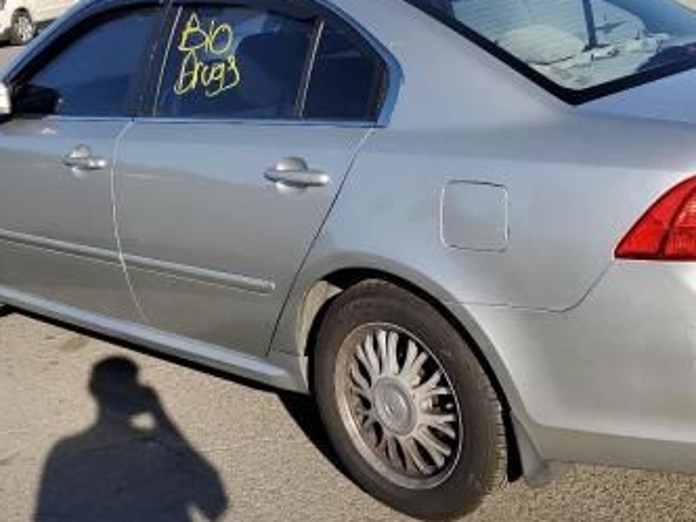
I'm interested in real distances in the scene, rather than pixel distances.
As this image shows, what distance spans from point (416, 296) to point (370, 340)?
0.29m

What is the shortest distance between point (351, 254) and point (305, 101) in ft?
1.89

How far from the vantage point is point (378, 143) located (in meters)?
3.18

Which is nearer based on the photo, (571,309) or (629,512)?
(571,309)

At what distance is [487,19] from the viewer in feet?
10.9

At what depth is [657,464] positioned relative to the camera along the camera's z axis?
9.22 feet

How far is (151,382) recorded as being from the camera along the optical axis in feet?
15.3

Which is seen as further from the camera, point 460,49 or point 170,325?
point 170,325

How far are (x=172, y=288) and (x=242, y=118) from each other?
2.17 feet

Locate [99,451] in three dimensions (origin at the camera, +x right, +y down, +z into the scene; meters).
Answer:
(-0.88, 0.68, 4.13)

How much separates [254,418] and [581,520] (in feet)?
4.58

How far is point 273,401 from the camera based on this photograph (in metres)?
4.33

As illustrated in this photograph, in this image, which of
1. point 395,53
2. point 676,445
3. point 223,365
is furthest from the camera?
point 223,365

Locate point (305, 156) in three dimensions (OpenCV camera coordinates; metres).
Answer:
(-0.13, -0.31, 3.35)

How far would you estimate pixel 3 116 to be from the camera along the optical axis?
15.2 feet

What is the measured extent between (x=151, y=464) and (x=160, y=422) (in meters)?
0.33

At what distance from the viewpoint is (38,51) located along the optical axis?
4.64 metres

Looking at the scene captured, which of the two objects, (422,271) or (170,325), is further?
(170,325)

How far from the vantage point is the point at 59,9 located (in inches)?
973

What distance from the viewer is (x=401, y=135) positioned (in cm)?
314

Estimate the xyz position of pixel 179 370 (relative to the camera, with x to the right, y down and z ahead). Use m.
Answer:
(-0.69, 0.45, 4.72)

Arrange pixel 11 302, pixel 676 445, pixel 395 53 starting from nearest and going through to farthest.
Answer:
pixel 676 445 < pixel 395 53 < pixel 11 302

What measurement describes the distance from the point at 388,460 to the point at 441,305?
0.65m
